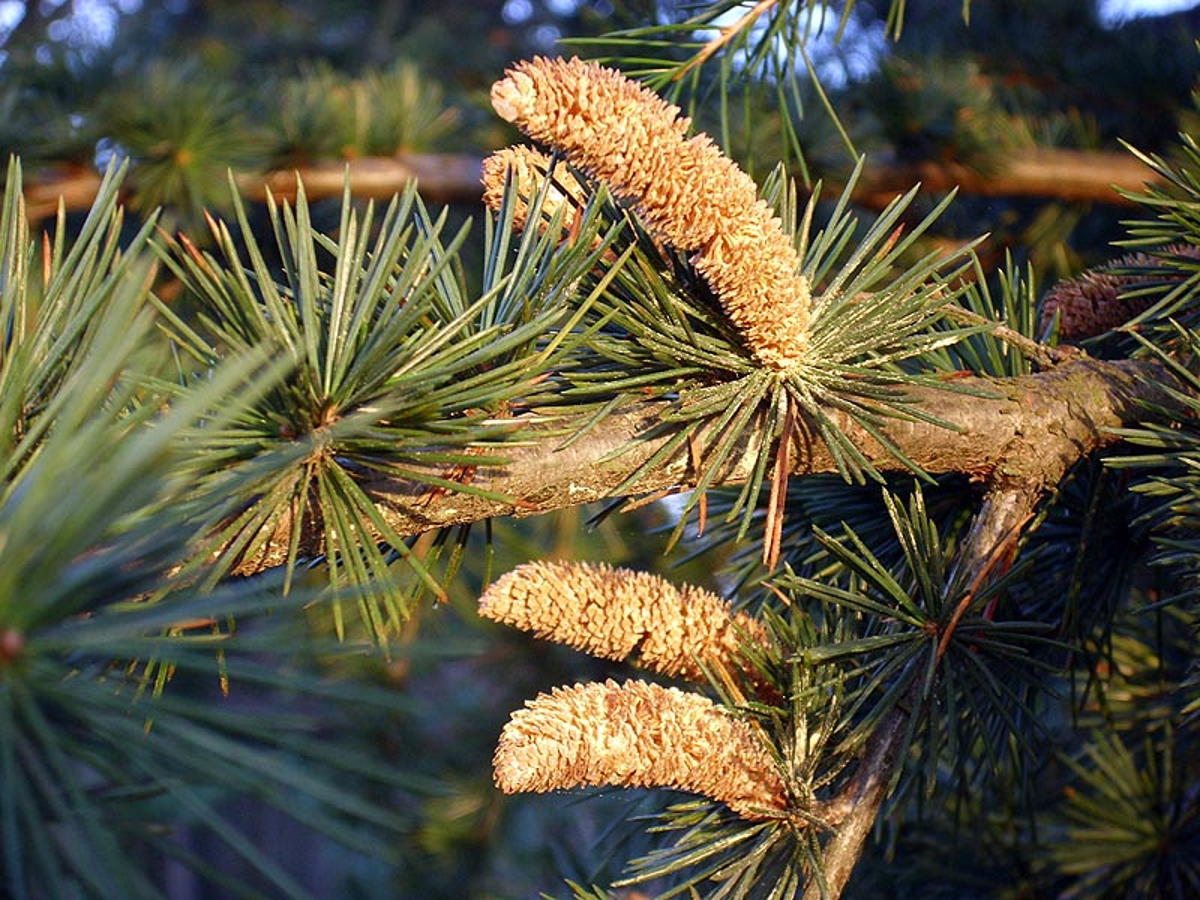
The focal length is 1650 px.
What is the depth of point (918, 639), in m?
0.208
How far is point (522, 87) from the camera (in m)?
0.185
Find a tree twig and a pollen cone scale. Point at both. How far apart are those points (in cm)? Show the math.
Tree twig: pixel (636, 434), depth ~ 20.3 cm
Pollen cone scale: pixel (672, 192), depth ~ 19.3 cm
Gap across the image ~ 2.8 cm
Depth gap = 20.3 - 19.3 = 1.0 cm
Straight-line distance = sqrt(gap across the image**2 + depth gap**2) = sqrt(2.8**2 + 1.0**2) = 3.0 cm
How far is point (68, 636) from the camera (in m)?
0.161
